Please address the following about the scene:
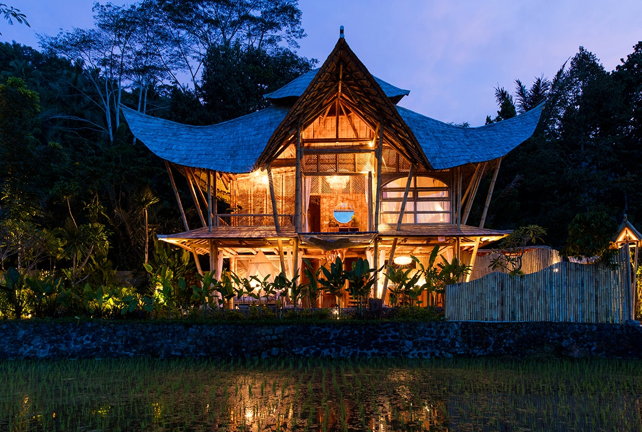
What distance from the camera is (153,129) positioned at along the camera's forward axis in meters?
18.0

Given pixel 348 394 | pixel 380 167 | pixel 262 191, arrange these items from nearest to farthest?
1. pixel 348 394
2. pixel 380 167
3. pixel 262 191

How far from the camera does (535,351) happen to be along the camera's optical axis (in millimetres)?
12234

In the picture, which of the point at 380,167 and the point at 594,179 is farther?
the point at 594,179

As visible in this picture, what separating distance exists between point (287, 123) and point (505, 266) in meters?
7.13

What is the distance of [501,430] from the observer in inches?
262

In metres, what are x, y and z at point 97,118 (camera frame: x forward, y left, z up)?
(34.78, 13.65, 5.95)

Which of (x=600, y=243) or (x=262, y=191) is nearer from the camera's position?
(x=600, y=243)

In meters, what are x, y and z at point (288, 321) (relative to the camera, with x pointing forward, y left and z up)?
(13.17, 0.75, -2.45)

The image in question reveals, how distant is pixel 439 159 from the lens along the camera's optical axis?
16797mm

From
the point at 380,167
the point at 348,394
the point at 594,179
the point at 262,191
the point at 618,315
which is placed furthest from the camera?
the point at 594,179

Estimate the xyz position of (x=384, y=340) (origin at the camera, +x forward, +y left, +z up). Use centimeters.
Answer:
(1282, -144, -281)

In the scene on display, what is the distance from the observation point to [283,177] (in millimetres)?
18438

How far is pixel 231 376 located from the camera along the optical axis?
10.5 m

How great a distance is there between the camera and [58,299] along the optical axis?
14.0m

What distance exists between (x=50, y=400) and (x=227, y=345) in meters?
4.75

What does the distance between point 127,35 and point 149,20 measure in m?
1.53

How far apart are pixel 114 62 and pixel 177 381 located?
27247 millimetres

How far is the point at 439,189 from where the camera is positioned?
1789cm

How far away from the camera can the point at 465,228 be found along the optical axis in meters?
17.1

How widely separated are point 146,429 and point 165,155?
1113 centimetres

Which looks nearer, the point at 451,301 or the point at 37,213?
the point at 451,301

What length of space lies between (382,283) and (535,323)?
17.8 ft
